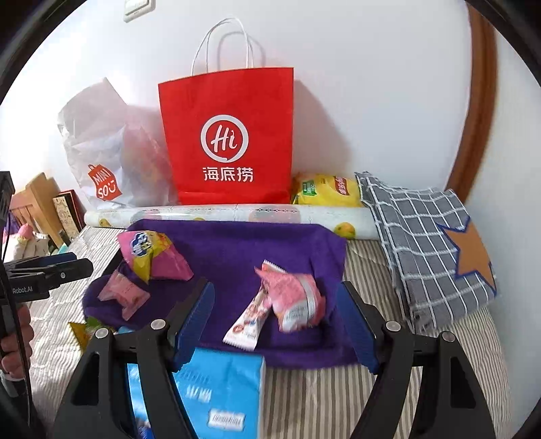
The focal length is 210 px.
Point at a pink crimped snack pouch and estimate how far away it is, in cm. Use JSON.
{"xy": [297, 301], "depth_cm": 19.7}
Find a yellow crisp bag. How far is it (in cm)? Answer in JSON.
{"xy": [318, 189], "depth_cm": 39.4}
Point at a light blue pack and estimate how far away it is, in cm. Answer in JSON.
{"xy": [220, 386], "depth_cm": 12.5}
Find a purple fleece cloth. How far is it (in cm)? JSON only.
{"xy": [222, 252], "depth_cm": 31.6}
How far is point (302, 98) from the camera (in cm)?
34.9
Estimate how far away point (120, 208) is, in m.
0.35
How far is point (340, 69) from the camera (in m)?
0.30
